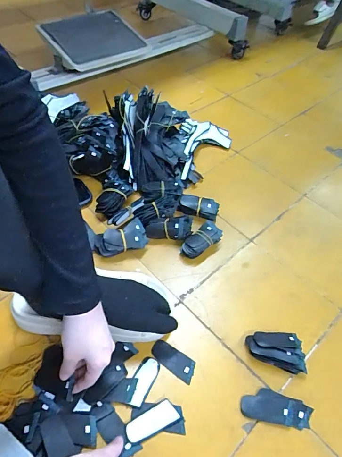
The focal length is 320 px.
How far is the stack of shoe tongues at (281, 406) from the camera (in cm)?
45.1
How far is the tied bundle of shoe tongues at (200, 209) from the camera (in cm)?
66.4
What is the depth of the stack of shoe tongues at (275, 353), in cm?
49.8
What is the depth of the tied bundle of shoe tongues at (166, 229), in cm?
61.3
